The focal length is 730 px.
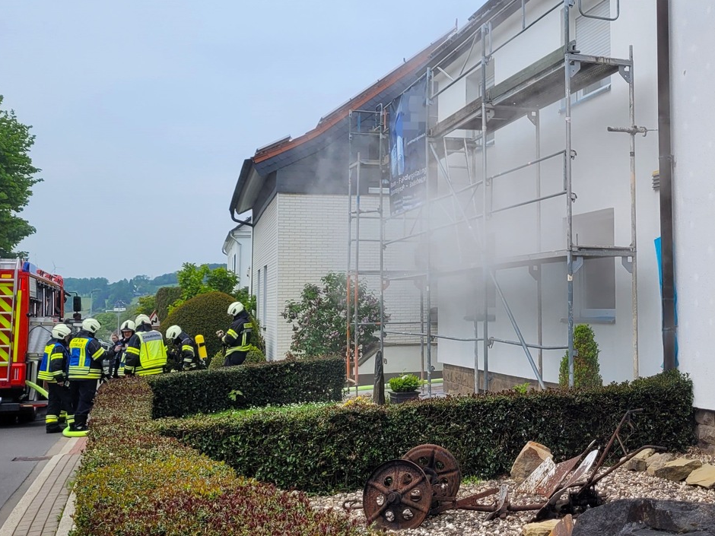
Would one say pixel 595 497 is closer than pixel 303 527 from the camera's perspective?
No

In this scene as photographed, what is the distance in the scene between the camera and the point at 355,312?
558 inches

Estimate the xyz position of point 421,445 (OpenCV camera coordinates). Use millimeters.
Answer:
(543, 1500, 6168)

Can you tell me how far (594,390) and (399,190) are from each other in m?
6.51

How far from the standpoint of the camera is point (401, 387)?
11564 mm

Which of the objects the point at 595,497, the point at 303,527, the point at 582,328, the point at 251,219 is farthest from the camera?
the point at 251,219

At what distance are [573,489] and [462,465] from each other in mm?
1658

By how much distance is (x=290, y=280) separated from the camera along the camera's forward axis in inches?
749

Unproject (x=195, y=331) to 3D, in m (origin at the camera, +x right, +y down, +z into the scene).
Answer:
(-4.22, 1.65, 19.29)

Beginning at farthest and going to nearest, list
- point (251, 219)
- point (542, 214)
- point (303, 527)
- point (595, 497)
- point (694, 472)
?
1. point (251, 219)
2. point (542, 214)
3. point (694, 472)
4. point (595, 497)
5. point (303, 527)

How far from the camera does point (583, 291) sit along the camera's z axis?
985 cm

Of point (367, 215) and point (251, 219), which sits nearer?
point (367, 215)

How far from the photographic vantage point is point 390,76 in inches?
767

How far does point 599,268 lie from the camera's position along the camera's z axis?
31.6ft

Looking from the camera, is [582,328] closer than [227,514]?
No

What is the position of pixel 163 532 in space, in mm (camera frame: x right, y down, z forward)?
(-840, 1151, 3216)

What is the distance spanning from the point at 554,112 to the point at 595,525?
7218mm

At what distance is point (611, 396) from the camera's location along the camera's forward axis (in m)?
7.33

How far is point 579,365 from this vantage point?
28.2 ft

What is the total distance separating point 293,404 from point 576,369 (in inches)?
207

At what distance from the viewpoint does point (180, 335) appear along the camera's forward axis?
1311 centimetres

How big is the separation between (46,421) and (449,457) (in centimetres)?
917

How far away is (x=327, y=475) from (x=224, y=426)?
3.54 ft
